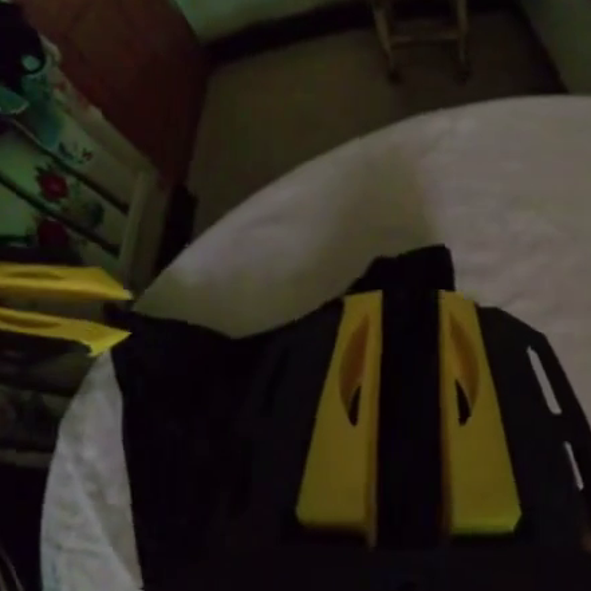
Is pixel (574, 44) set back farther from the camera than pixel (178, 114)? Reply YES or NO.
NO

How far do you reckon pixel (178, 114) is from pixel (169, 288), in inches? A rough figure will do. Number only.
60

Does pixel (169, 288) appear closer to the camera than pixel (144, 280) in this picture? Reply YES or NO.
YES

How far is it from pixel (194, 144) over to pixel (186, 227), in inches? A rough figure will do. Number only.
19

